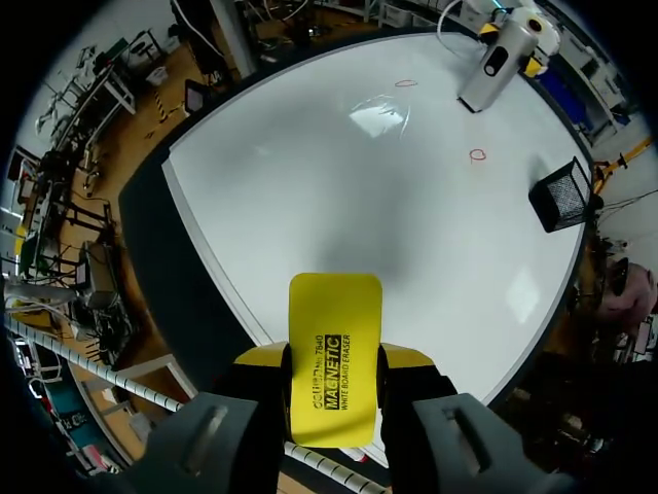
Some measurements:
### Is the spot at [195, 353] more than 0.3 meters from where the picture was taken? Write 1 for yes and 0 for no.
0

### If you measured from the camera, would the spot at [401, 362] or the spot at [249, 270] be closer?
The spot at [401, 362].

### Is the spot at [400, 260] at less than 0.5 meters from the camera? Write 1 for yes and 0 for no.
1

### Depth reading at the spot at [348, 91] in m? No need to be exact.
0.25 meters.

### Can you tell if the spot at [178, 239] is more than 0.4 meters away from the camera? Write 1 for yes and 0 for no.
0

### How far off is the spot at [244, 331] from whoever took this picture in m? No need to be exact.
0.21 meters.

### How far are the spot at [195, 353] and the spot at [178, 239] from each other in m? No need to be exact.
0.14 meters.

